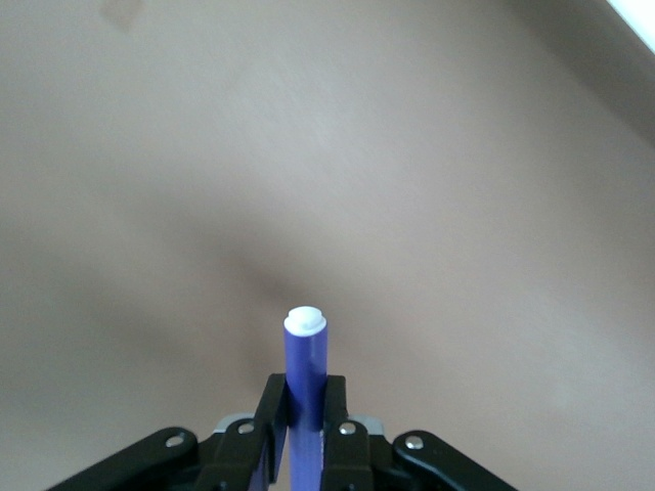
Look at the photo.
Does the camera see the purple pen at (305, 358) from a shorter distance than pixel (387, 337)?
yes
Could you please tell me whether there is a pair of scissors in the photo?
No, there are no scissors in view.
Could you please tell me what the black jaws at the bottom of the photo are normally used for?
Gripping and holding objects
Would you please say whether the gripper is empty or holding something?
Holding something
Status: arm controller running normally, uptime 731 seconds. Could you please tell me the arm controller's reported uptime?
731 seconds
